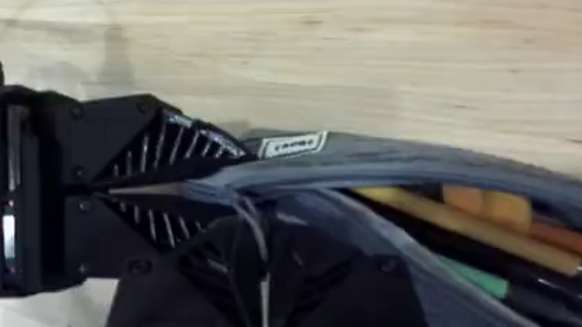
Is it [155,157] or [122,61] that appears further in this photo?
[122,61]

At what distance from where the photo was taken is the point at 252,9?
340 millimetres

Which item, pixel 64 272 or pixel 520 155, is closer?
pixel 64 272

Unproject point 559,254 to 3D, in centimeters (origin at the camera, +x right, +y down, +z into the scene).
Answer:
(10.9, 3.7, 21.1)

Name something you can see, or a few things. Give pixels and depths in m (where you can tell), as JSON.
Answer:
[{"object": "green pen", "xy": [481, 280]}, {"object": "small white label", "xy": [288, 144]}, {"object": "mustard-yellow pen", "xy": [462, 222], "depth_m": 0.224}]

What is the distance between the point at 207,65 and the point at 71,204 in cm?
14.8

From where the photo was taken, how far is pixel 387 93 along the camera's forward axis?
304 mm

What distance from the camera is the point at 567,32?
0.278 metres

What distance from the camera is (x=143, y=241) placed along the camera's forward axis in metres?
0.232

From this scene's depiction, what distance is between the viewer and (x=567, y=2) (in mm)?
280

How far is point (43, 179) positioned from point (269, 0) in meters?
0.185

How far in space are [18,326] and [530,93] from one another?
380mm

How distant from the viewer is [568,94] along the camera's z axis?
27.4cm

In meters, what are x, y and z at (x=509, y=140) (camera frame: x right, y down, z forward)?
(0.116, -0.012, 0.279)

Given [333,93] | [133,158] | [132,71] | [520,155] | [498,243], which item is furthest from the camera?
[132,71]

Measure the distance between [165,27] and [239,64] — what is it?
0.220ft

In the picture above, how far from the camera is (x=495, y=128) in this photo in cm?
28.3

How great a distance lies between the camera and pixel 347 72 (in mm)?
313
